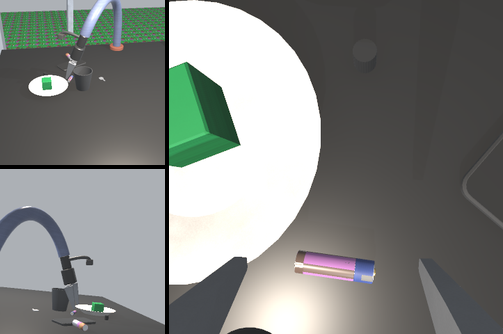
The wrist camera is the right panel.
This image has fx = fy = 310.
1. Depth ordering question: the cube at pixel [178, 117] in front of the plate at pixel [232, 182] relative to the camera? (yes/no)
Yes
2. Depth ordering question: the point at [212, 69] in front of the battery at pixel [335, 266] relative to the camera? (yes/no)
No
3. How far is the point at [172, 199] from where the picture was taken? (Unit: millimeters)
Around 218mm
